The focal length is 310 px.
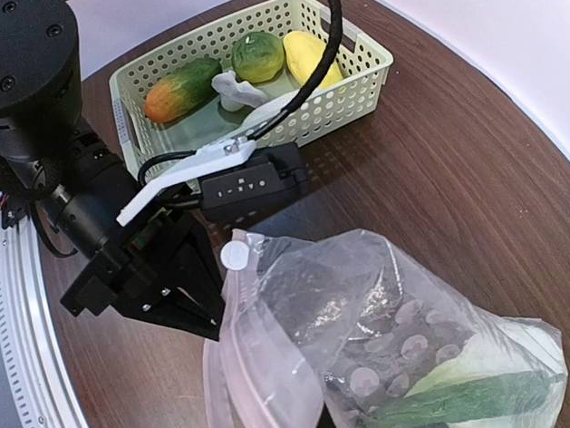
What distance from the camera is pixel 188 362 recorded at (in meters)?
0.265

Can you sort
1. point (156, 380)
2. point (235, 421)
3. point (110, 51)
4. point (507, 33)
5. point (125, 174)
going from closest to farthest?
point (125, 174) → point (235, 421) → point (156, 380) → point (507, 33) → point (110, 51)

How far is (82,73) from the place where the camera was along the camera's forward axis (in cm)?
49.4

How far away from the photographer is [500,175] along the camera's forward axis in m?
0.306

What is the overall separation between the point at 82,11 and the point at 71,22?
1.786 feet

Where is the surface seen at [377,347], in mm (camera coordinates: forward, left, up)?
(244, -81, -117)

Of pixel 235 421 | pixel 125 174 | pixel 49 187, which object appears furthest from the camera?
pixel 235 421

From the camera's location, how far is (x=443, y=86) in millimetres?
369

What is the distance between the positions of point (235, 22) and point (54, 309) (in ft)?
1.466

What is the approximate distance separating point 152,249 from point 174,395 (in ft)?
0.654

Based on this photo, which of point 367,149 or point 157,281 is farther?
point 367,149

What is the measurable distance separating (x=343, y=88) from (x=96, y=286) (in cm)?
27.3

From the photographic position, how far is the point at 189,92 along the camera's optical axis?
1.151 feet

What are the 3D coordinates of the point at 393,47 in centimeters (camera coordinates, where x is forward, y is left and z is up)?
(41.1, -16.9, 25.9)

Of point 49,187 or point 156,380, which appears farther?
point 156,380

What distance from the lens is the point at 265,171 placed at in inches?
5.27

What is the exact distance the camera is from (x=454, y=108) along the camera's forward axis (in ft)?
1.157

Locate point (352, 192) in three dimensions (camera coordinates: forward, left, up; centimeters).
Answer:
(31.9, -7.1, 2.2)

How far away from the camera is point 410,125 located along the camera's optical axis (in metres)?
0.346

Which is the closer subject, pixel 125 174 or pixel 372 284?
pixel 125 174

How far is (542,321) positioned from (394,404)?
18.7cm

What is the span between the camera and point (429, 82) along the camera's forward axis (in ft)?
1.231

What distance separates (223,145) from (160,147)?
0.259 m
